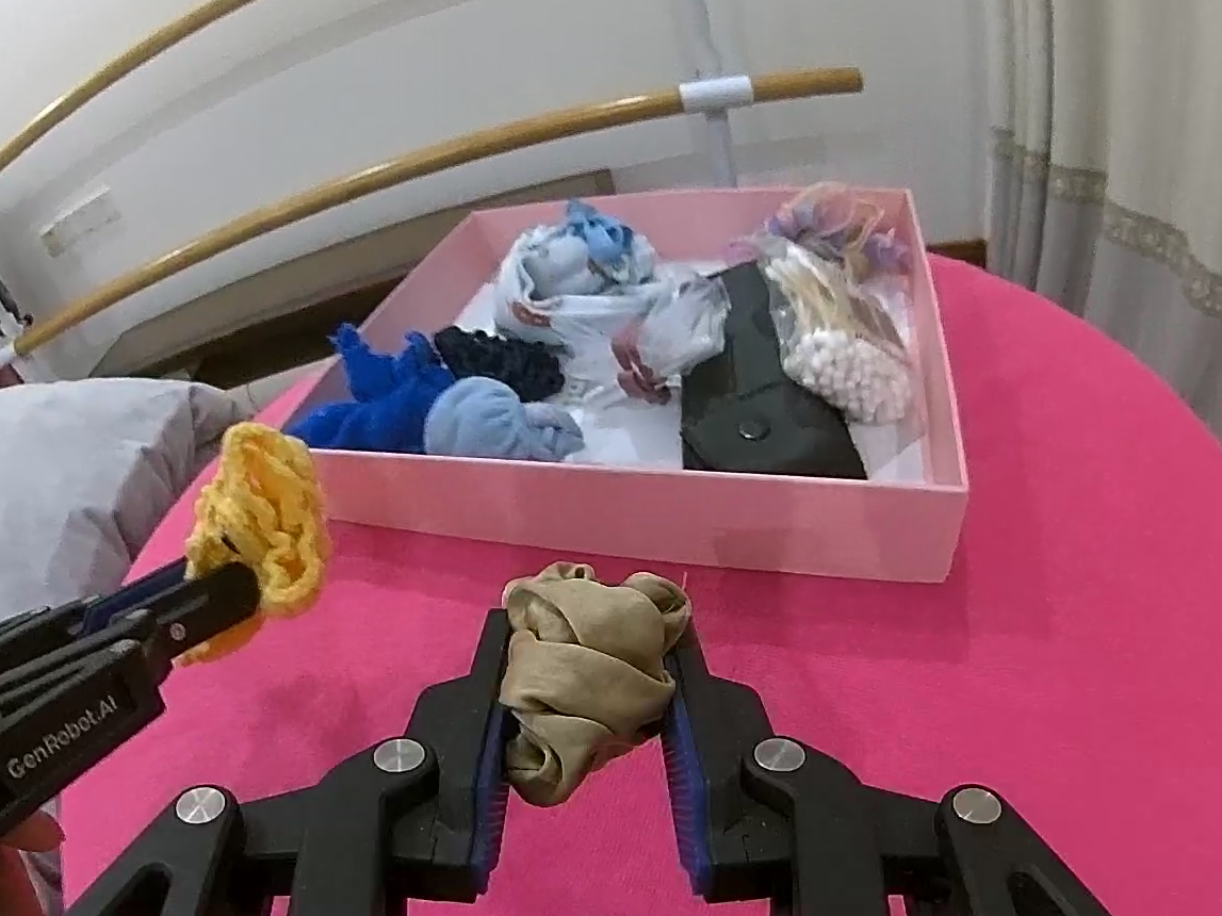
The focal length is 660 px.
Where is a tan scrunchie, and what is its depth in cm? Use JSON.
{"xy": [591, 670], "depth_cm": 9.5}
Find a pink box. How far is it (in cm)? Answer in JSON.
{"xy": [655, 514], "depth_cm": 22.3}
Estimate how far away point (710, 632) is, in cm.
21.7
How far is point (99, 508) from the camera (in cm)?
47.5
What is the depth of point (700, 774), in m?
0.07
